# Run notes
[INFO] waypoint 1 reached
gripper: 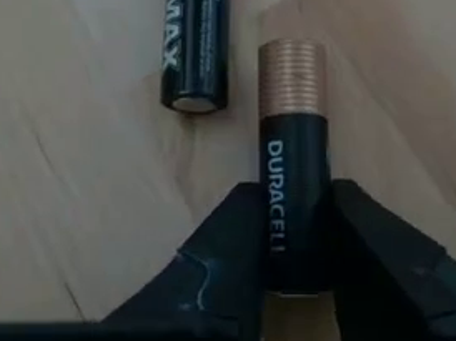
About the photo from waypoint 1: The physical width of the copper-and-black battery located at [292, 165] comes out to 1.3 cm.
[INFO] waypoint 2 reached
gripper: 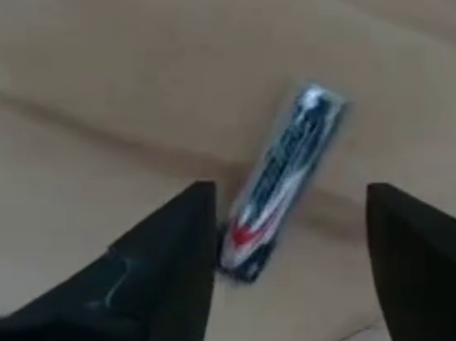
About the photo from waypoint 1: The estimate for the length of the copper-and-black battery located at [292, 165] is 4.5 cm.
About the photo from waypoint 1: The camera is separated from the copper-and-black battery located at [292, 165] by 9.8 cm.
